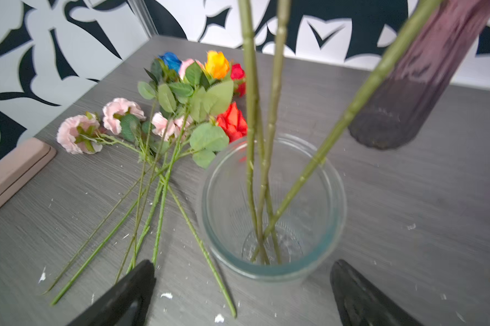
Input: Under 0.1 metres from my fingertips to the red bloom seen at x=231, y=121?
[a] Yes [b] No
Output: b
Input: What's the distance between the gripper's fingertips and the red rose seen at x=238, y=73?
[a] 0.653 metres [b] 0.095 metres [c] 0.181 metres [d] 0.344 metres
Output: d
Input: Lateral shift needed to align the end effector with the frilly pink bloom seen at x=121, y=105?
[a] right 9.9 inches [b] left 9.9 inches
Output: b
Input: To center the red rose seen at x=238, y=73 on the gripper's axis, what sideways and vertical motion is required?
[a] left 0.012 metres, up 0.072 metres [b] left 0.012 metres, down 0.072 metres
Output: a
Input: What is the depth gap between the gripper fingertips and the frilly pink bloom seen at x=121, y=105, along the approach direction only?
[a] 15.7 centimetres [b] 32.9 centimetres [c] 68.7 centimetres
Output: b
